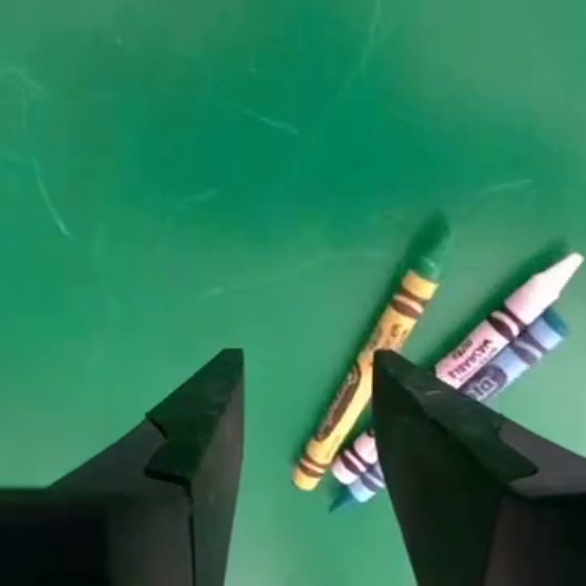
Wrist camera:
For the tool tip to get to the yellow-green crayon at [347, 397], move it 0.011 m to the right, 0.027 m down and 0.036 m forward.
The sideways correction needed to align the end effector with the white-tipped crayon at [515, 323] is 0.053 m to the right.
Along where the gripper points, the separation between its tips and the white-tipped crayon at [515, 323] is 0.030 m.
